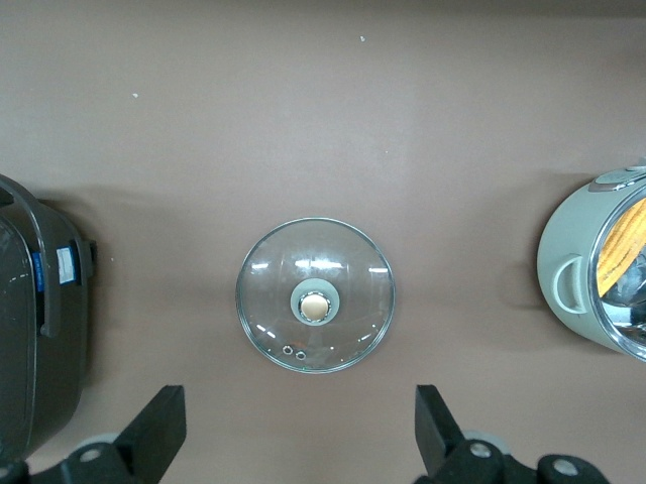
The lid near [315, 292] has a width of 0.24 metres.
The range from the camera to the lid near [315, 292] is 0.55 metres.
